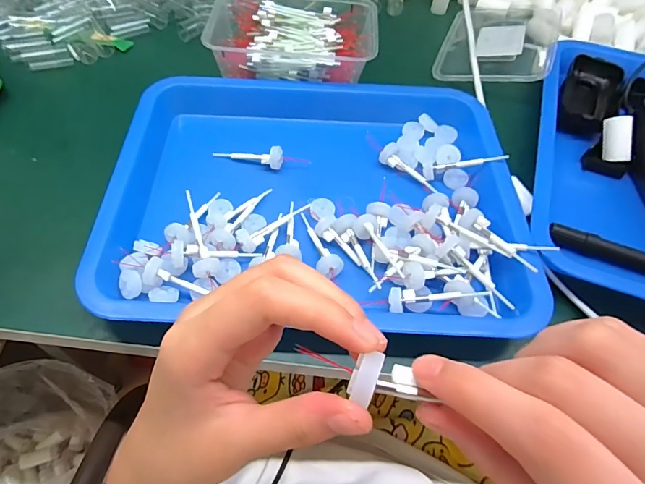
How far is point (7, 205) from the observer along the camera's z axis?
34.9 cm

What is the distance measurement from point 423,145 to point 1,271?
39.2 centimetres

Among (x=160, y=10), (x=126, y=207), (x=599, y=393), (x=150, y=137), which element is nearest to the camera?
(x=599, y=393)

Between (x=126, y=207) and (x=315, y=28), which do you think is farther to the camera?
(x=315, y=28)

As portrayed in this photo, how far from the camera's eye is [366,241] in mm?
340

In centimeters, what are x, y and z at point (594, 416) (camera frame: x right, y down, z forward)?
(7.0, 4.5, 11.4)

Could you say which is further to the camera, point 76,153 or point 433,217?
point 76,153

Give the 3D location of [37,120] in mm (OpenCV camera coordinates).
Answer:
(-294, -125, 404)

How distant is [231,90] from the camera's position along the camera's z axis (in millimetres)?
401

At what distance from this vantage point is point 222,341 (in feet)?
0.476

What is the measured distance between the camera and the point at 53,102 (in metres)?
0.423

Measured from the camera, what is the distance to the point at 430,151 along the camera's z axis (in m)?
0.402

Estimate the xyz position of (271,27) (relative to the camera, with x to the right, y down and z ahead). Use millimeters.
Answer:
(-56, -227, 441)

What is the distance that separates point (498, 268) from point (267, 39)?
0.317 meters

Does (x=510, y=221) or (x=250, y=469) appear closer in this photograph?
(x=510, y=221)

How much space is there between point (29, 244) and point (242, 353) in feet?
0.895

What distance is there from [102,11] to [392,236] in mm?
450

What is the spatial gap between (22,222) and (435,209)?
354mm

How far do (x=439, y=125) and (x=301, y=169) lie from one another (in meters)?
0.149

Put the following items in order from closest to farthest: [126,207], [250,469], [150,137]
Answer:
[126,207], [150,137], [250,469]

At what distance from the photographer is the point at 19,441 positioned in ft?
1.915

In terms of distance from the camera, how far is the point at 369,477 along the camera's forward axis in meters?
0.394

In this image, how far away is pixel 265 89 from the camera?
1.337ft
